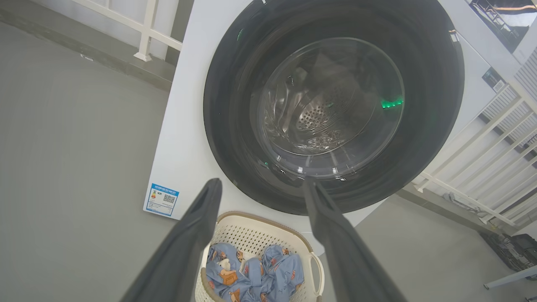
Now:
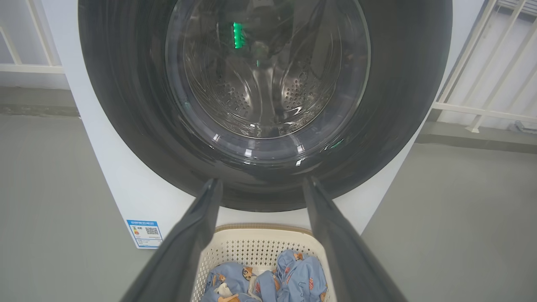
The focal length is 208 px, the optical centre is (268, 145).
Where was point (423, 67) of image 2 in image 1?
[426, 147]
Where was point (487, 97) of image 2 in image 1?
[437, 167]
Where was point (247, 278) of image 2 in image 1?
[240, 260]
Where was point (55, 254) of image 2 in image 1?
[53, 196]
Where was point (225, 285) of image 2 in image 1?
[227, 260]
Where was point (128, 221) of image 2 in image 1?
[152, 185]
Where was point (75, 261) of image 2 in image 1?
[75, 208]
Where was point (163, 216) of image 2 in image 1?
[187, 190]
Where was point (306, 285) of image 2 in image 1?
[289, 275]
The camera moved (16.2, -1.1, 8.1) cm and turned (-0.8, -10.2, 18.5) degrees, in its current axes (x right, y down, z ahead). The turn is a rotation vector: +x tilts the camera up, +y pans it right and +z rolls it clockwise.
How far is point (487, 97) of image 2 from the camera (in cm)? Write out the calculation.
Same point in image 1: (437, 167)
Lens distortion: too large to triangulate
Estimated depth ≈ 109.9 cm
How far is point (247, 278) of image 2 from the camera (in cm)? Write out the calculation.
Same point in image 1: (240, 260)
Lens distortion: small
With the camera's turn undone = (240, 260) rotated by (0.8, 10.2, -18.5) degrees = (314, 254)
Shift in x = 314 - 247 = 67 px
Pixels from centre = 314 - 268 = 46 px
Depth = (focal length · move right - pixels from centre · move ahead) / shift = (208 · 16.2 - 46 · 8.1) / 67 = (3369.6 - 372.6) / 67 = 2997 / 67 = 44.7 cm
